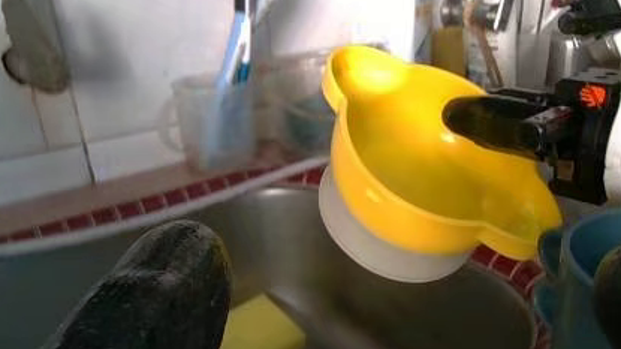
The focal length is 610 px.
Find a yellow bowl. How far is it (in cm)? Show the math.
Location: (434, 192)
Opposite edges: (334, 131), (553, 200)
Size in pixels = sqrt((553 - 334)^2 + (200 - 131)^2) = 230 px
Real size ≈ 11.4 cm
Depth = focal length * real size / size in pixels = 610 * 11.4 / 230 = 30.2 cm
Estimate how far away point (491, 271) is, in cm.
40.2
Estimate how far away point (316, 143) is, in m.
0.55
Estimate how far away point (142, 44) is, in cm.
52.7
